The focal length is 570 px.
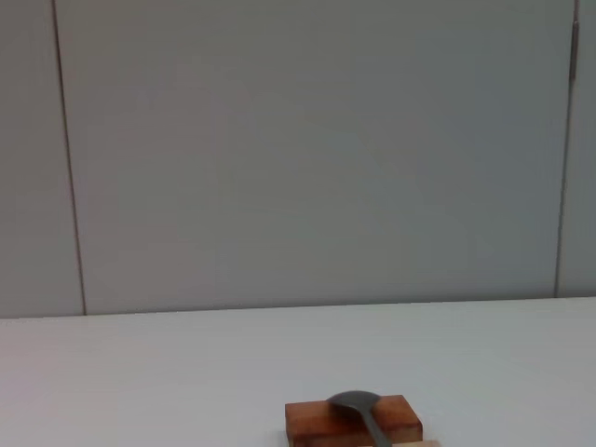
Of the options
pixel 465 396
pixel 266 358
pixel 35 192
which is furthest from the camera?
pixel 35 192

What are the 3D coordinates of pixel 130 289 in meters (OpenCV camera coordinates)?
(-0.134, 0.053, 0.473)

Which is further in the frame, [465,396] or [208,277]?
[208,277]

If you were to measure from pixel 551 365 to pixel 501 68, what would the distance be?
0.227 m

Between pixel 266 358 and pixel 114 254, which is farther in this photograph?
pixel 114 254

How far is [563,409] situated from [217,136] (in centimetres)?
29.9

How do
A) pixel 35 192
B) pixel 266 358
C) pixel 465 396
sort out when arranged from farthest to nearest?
pixel 35 192 → pixel 266 358 → pixel 465 396

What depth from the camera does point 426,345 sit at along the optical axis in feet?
1.289

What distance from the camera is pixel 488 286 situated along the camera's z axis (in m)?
0.488

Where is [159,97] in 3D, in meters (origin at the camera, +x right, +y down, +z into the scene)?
(-0.101, -0.098, 0.435)

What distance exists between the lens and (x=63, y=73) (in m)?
0.426

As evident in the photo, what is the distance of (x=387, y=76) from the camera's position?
44.1 centimetres

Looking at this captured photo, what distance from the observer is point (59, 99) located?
0.431 meters

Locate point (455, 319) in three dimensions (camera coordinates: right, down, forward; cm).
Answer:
(12.7, 7.3, 44.1)

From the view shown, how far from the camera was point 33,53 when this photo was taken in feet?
1.380

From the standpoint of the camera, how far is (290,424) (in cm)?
26.5

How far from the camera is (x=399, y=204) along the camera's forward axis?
1.530 ft

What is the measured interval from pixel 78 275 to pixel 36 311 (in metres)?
0.048

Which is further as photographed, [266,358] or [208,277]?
[208,277]

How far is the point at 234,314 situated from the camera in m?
0.469

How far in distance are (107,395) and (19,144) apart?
21.5 centimetres

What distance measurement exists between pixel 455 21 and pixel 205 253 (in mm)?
267

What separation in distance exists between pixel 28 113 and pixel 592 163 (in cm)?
44.7
